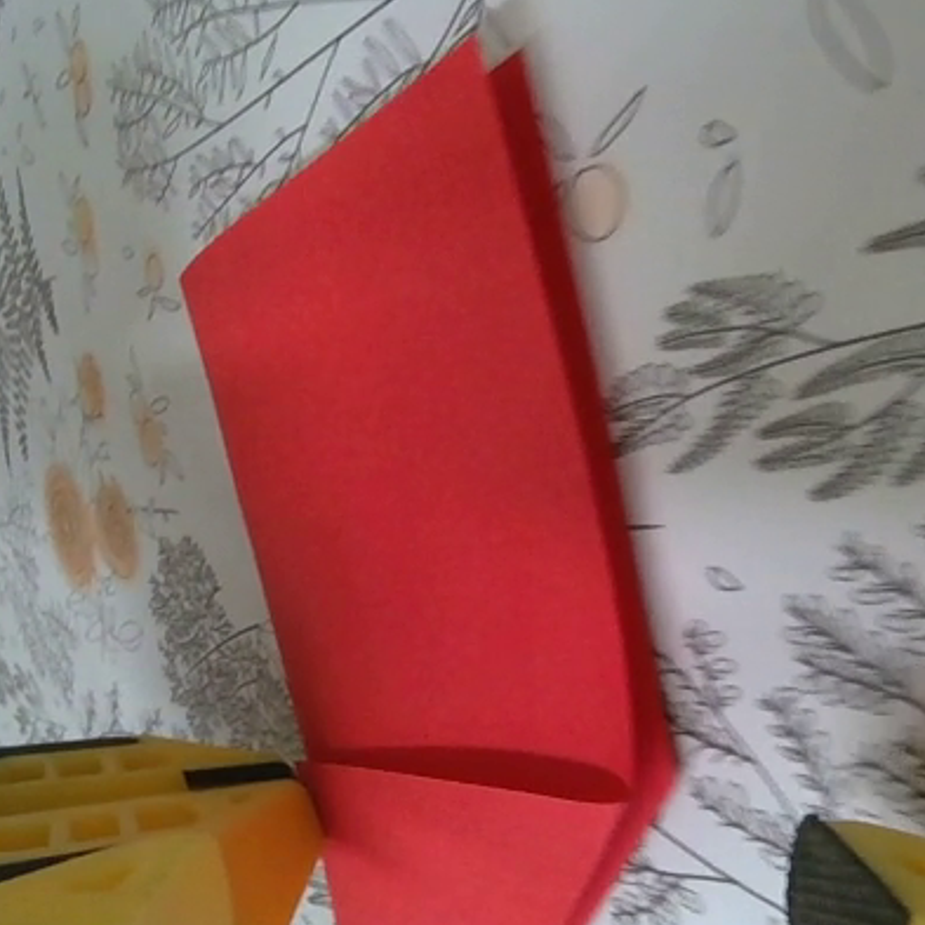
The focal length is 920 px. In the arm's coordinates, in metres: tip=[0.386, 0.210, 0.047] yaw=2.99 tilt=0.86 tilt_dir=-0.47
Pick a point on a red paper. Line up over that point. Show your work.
Red paper: at (389, 323)
Spot straight below the gripper: (714, 760)
Error right in the image ≈ -0.057 m
Error up in the image ≈ 0.055 m
Image right, in the arm's axes = (cos(yaw), sin(yaw)) = (cos(2.99), sin(2.99)) = (-0.989, 0.151)
Image up, in the arm's axes = (-sin(yaw), cos(yaw)) = (-0.151, -0.989)
Move = error right × image right + error up × image up = -0.057 × (-0.989, 0.151) + 0.055 × (-0.151, -0.989) = (0.048, -0.063) m
New position = tip + move = (0.386, 0.210) + (0.048, -0.063) = (0.434, 0.147) m
Distance to move = √(0.048² + (-0.063)²) = 0.079 m
Lined up before the move (within 0.02 m)? 0.079 ≥ 0.02, so no
